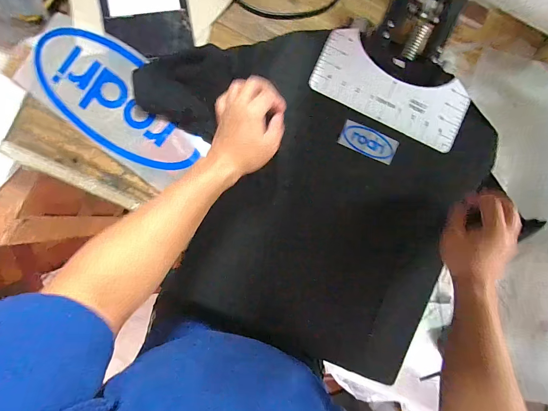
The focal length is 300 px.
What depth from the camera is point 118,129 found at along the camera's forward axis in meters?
0.636

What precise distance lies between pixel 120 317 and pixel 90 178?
355 millimetres

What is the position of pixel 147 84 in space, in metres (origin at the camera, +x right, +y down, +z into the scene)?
(-0.238, -0.228, 0.562)

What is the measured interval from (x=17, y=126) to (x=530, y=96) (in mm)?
1019

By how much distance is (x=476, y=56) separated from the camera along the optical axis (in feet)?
2.137

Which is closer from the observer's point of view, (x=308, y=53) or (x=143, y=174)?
(x=308, y=53)

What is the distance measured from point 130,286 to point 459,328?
0.408 meters

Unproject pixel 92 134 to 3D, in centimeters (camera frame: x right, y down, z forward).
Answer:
(-34.7, -13.5, 57.1)

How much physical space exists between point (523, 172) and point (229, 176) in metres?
0.669

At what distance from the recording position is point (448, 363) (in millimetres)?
383

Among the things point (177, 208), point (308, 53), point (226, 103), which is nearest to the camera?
point (177, 208)

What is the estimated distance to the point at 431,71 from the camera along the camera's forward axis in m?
0.511

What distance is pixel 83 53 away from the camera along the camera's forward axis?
0.558m

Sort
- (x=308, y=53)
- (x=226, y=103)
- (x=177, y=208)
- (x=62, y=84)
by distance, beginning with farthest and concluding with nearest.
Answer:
(x=62, y=84), (x=308, y=53), (x=226, y=103), (x=177, y=208)

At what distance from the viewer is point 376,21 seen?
0.583 metres

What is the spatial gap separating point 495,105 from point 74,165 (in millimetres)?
874

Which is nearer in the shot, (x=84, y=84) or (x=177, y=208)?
(x=177, y=208)

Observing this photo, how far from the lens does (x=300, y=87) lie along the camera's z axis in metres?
0.474

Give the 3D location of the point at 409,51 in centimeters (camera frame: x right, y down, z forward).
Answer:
(25.2, -28.7, 55.6)

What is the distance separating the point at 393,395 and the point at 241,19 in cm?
106.8

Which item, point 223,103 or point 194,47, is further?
point 194,47

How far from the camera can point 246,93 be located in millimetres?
397

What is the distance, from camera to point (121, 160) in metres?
0.570
